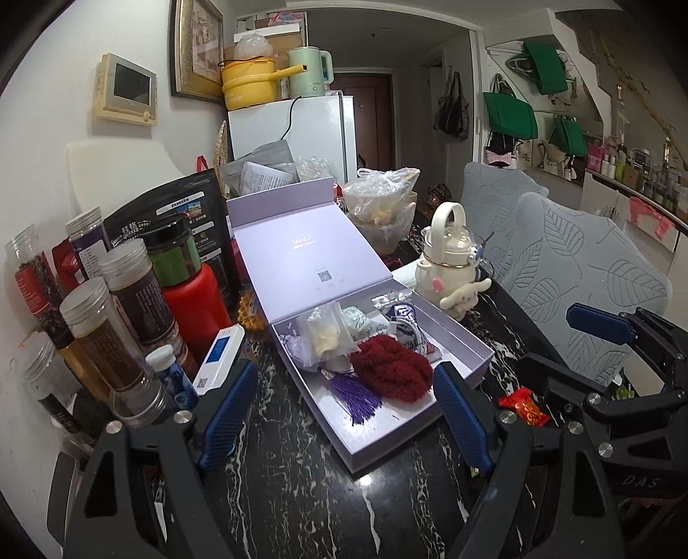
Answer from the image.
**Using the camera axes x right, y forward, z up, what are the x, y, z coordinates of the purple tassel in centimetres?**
2.4, 31.1, -14.0

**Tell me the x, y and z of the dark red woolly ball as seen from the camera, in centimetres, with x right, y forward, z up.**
5.2, 30.4, -8.9

